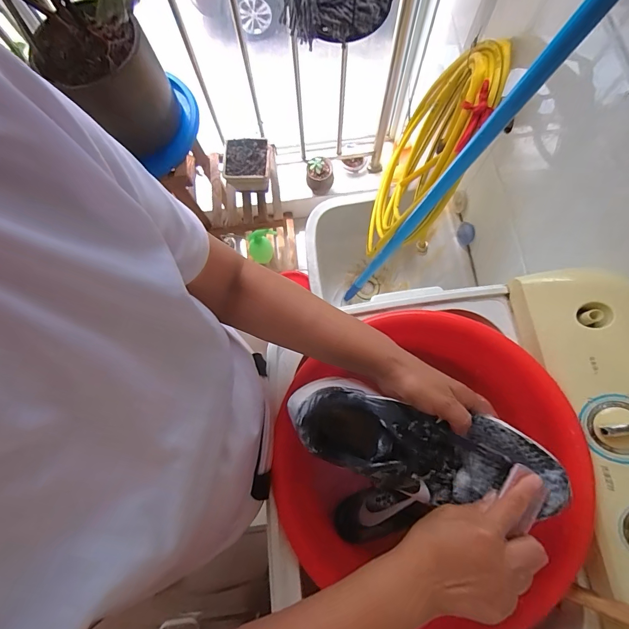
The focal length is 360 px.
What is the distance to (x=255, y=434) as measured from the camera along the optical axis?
37.2cm

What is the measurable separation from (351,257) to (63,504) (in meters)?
1.053

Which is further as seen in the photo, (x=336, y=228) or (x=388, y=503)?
(x=336, y=228)

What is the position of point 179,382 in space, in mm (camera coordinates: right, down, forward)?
(-98, 49, 263)

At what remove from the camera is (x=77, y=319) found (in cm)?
20.4

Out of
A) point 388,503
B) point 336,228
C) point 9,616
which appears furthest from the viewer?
point 336,228

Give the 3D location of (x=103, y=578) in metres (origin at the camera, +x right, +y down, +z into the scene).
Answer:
(-0.120, 0.151, 0.207)

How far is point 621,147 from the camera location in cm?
63.9

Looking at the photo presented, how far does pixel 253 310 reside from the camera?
39.8 cm

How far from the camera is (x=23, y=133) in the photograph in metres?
0.179

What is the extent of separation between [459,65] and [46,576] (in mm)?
949

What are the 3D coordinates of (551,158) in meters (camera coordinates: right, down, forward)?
(0.473, -0.311, 0.723)

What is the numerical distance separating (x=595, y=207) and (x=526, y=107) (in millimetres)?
250

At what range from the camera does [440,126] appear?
0.895m

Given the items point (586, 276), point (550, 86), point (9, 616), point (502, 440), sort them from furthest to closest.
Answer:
point (550, 86)
point (586, 276)
point (502, 440)
point (9, 616)

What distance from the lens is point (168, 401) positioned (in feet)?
0.837

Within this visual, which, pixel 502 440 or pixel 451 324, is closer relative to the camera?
pixel 502 440

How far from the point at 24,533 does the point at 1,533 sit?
11 millimetres

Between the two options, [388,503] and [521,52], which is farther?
[521,52]

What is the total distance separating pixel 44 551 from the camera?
19.0cm

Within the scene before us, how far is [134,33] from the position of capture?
2.121ft

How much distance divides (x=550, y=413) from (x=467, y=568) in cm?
21.7

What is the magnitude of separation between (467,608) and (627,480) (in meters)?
0.241
